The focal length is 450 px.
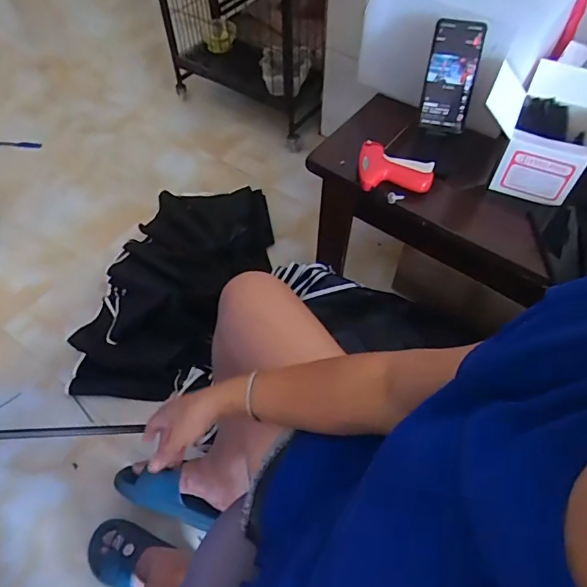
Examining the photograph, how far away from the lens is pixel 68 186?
4.806 ft

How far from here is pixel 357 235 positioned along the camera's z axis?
123.1 cm

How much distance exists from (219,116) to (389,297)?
1.03 metres

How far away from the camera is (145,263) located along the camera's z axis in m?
1.05

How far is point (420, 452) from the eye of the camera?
288 millimetres

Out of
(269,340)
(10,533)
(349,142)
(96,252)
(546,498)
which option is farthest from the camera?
(96,252)

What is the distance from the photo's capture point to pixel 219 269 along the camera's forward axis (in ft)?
3.65

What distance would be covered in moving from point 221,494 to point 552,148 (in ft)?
2.54

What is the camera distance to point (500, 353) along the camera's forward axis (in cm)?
29.0

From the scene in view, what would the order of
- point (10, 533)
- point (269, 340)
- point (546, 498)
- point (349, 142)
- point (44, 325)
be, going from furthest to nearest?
point (44, 325) → point (10, 533) → point (349, 142) → point (269, 340) → point (546, 498)

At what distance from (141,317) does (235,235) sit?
32.4 centimetres

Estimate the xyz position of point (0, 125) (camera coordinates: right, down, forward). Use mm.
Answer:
(-1034, -594, 1606)

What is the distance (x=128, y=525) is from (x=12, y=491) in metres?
0.27

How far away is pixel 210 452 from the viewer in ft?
2.78

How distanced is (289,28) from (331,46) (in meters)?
0.36

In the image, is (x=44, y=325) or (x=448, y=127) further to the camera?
(x=44, y=325)

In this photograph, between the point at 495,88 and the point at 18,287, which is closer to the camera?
the point at 495,88

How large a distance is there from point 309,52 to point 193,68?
42.6 cm

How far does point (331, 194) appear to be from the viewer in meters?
0.80

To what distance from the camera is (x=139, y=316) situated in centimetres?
101.1

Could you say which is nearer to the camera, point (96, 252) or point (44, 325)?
point (44, 325)

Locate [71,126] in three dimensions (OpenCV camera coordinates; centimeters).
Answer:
(-76.7, -57.6, 157.0)

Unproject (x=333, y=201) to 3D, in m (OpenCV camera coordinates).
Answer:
(0.072, -0.165, 0.821)
